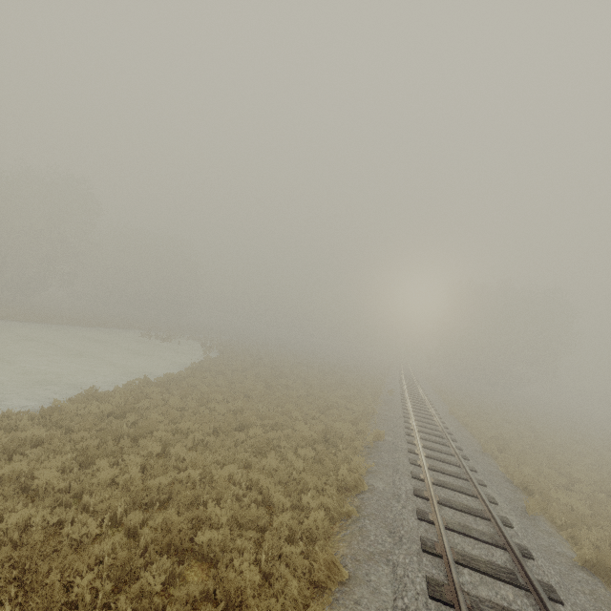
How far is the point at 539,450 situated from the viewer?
17.9 meters

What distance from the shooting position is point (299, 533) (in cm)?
647

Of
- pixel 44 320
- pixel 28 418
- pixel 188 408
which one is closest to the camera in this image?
pixel 28 418

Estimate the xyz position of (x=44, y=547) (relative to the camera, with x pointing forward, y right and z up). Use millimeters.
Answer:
(4898, -4187, -3880)

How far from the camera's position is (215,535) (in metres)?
5.93

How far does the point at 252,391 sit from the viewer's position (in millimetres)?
17906

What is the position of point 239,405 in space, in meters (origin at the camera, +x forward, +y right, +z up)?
(14.45, -3.14, -4.72)

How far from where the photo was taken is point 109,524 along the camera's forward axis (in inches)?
230

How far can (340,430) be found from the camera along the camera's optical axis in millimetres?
13867

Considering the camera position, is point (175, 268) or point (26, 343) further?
point (175, 268)

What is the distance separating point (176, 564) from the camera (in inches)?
208

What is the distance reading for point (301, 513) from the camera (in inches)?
309

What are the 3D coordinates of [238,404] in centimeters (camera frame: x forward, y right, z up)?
(1460, -322, -472)

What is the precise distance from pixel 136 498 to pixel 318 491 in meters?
4.82

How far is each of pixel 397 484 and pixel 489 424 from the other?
16.7 metres

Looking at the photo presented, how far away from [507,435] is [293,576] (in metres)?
19.4

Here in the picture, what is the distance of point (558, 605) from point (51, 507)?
10176 mm

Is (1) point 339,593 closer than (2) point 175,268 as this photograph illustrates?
Yes

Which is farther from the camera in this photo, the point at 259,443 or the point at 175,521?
the point at 259,443

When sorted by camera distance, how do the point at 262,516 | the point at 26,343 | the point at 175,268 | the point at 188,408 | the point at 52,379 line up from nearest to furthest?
1. the point at 262,516
2. the point at 188,408
3. the point at 52,379
4. the point at 26,343
5. the point at 175,268
